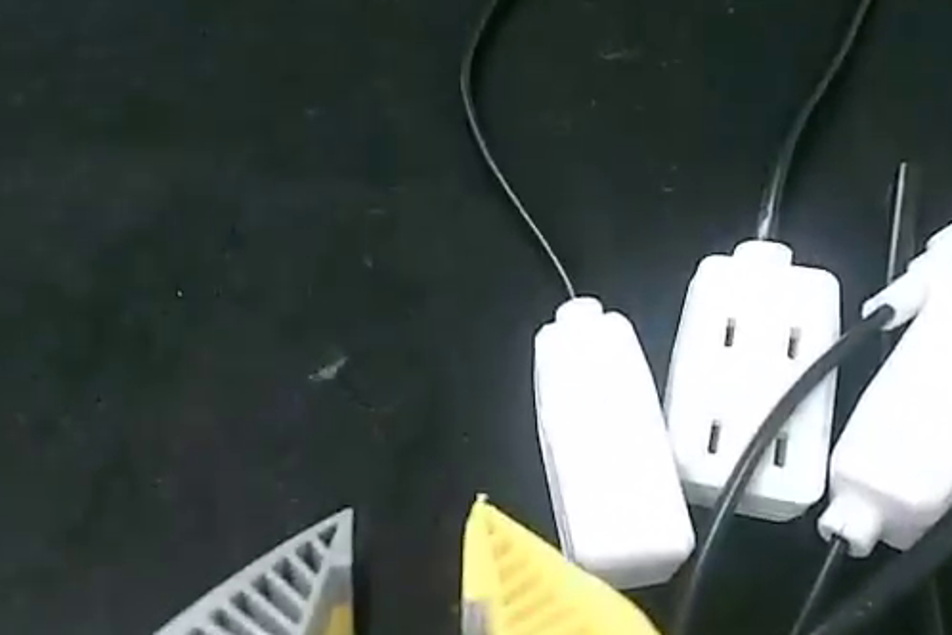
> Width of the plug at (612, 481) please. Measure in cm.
2.2 cm.
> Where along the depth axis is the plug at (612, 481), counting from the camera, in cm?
14.7 cm.
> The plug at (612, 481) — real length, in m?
0.053 m.
